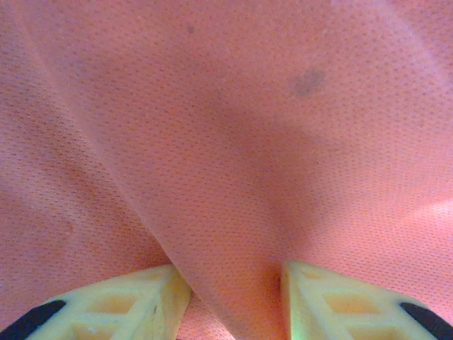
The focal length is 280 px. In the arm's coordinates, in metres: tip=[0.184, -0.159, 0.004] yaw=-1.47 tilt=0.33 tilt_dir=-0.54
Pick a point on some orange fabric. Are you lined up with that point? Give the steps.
Orange fabric: at (222, 138)
Going straight down, the gripper lands at: (229, 256)
Offset right in the image ≈ -0.004 m
Offset up in the image ≈ 0.042 m
Image right, in the arm's axes = (cos(yaw), sin(yaw)) = (cos(-1.47), sin(-1.47)) = (0.101, -0.995)
Image up, in the arm's axes = (-sin(yaw), cos(yaw)) = (0.995, 0.101)
Move = offset right * image right + offset up * image up = -0.004 * (0.101, -0.995) + 0.042 * (0.995, 0.101) = (0.041, 0.008) m
New position = tip + move = (0.184, -0.159) + (0.041, 0.008) = (0.225, -0.151) m
Length of the move = sqrt(0.041^2 + 0.008^2) = 0.042 m
Lined up (within 0.02 m)? 0.042 >= 0.02, so no
